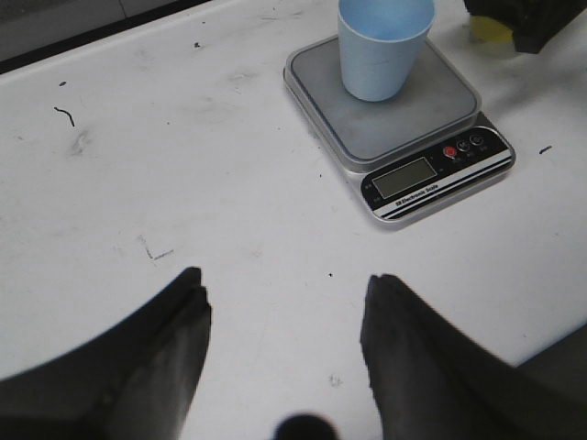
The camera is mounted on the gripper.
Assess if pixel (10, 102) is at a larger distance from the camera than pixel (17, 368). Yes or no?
yes
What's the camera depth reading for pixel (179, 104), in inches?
18.3 inches
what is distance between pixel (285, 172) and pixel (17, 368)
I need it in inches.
10.5 inches
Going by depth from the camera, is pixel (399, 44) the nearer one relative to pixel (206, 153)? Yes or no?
yes
